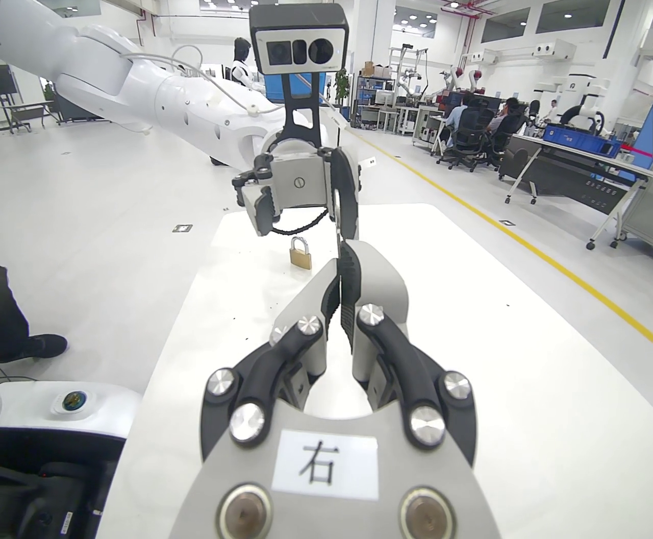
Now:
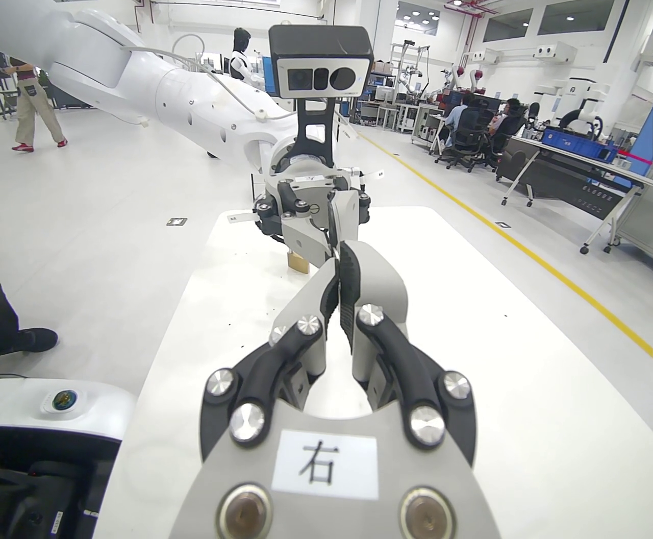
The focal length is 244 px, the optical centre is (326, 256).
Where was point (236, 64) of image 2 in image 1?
[238, 73]
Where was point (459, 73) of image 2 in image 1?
[458, 74]
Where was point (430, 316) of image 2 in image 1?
[430, 308]
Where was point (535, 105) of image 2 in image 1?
[536, 102]
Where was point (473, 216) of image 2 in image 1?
[476, 215]
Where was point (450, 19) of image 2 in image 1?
[447, 21]
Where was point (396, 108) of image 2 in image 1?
[396, 111]
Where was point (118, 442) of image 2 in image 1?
[123, 441]
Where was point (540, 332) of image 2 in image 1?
[541, 321]
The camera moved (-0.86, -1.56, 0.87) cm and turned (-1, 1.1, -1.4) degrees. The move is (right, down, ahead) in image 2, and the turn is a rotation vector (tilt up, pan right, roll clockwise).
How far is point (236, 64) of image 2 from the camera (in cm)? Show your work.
In image 1: (238, 73)
Lens distortion: too large to triangulate
Depth ≈ 228.3 cm
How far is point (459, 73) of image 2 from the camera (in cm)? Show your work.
In image 1: (458, 74)
Lens distortion: too large to triangulate
Depth ≈ 531.3 cm
